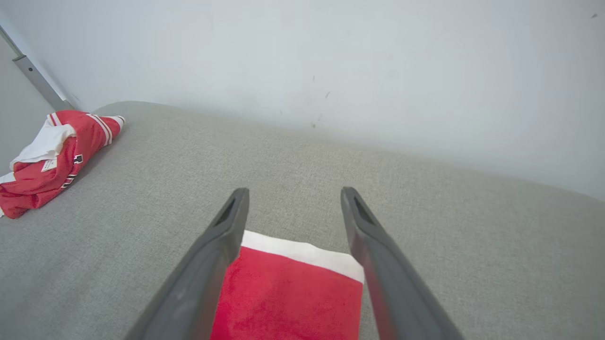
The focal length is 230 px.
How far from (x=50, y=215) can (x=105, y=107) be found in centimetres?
34.3

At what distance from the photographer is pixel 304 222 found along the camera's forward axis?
0.954 feet

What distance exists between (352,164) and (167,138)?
1.073ft

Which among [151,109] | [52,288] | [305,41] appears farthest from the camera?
[151,109]

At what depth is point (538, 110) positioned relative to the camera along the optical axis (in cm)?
39.7

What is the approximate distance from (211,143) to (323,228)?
9.65 inches

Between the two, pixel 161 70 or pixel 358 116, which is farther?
pixel 161 70

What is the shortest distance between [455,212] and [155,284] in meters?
0.37

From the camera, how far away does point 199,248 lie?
3.03 inches

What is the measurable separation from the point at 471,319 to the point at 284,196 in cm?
24.2

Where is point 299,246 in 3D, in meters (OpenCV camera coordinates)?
(-0.002, 0.071, 0.215)

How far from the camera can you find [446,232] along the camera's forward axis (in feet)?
0.93

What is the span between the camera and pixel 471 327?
21.8cm

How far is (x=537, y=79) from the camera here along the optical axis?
1.202 feet

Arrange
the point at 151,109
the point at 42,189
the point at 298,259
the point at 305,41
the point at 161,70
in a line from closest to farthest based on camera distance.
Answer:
the point at 298,259
the point at 42,189
the point at 305,41
the point at 151,109
the point at 161,70

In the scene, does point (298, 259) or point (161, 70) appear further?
point (161, 70)

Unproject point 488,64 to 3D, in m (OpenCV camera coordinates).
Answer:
(0.312, -0.175, 0.377)

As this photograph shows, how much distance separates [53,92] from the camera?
0.84 metres

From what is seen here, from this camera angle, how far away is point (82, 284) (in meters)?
0.25

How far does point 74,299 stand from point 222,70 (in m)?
0.50

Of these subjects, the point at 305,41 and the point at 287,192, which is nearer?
the point at 287,192

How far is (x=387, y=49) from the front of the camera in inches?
16.32

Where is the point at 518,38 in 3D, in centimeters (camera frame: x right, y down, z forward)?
(33.2, -20.2, 33.9)
